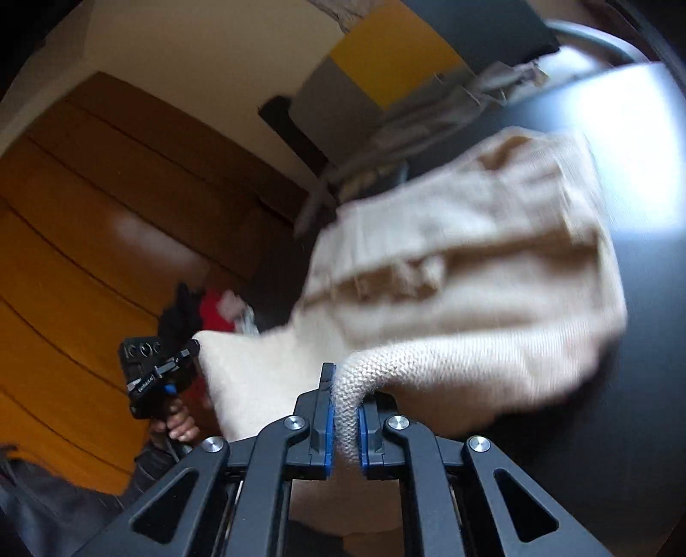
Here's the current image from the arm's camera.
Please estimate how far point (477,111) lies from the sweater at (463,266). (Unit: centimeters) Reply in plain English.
Roughly 53.8 centimetres in a straight line.

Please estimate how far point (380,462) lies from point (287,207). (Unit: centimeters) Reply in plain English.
Roughly 161.7 centimetres in a straight line.

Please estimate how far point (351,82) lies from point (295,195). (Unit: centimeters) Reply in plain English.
Roughly 88.8 centimetres in a straight line.

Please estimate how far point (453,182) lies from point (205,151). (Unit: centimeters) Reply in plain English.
Roughly 149.4 centimetres in a straight line.

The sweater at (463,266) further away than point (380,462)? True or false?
True.

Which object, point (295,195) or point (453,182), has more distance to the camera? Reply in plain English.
Point (295,195).

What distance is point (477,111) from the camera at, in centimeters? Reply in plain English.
Estimated at 45.5 centimetres.

